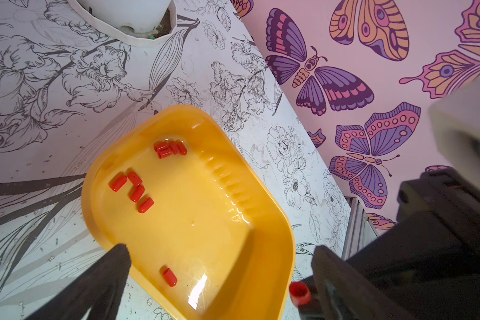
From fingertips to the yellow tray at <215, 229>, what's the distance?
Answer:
About 0.179 m
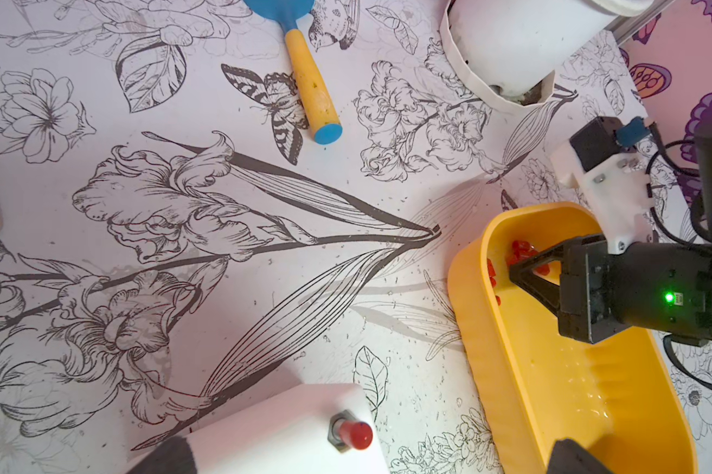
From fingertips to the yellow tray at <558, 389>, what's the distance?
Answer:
About 0.316 m
